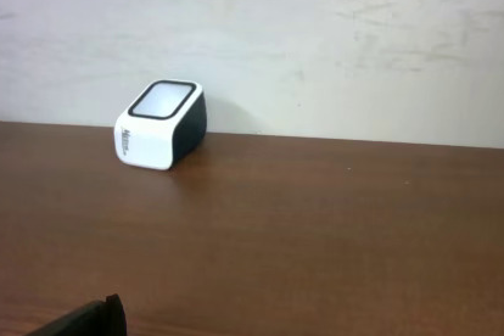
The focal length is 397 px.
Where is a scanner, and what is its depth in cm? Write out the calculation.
Location: (162, 124)
Opposite edges: (115, 125), (206, 125)
Size in the image = 206 - 115 = 91 px
Real size ≈ 12.4 cm
Distance from the camera = focal length × real size / size in the image = 397 × 12.4 / 91 = 54.1 cm
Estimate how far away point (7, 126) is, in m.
0.660
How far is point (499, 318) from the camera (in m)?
0.316
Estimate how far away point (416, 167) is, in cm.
54.4
